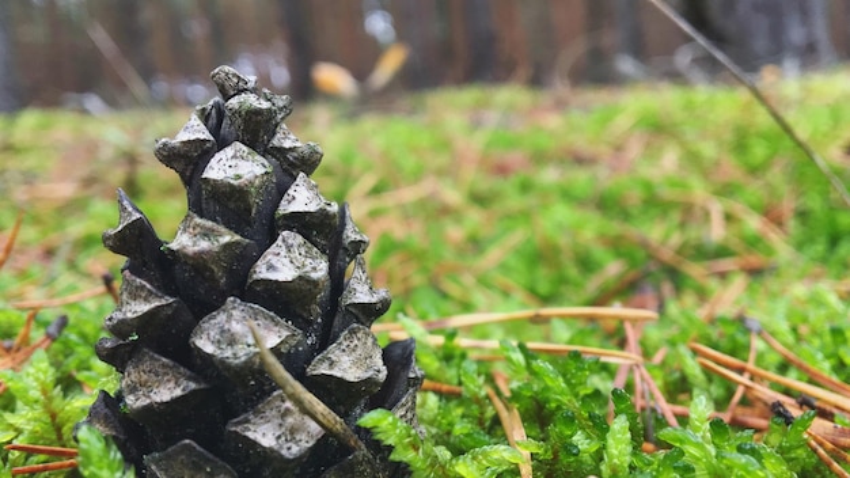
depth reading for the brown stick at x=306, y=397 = 0.09 m
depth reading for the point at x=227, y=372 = 0.09 m
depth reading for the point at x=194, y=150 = 0.09 m
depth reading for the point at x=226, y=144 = 0.10 m
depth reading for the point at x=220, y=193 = 0.09 m
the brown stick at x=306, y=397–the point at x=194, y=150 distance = 0.03 m
